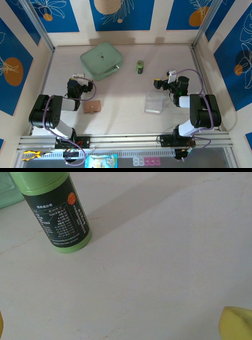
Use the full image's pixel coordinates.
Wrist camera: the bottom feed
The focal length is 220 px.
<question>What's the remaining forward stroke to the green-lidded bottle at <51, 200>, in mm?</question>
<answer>Roughly 129 mm.</answer>
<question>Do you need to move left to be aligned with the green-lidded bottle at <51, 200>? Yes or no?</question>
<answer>Yes.</answer>
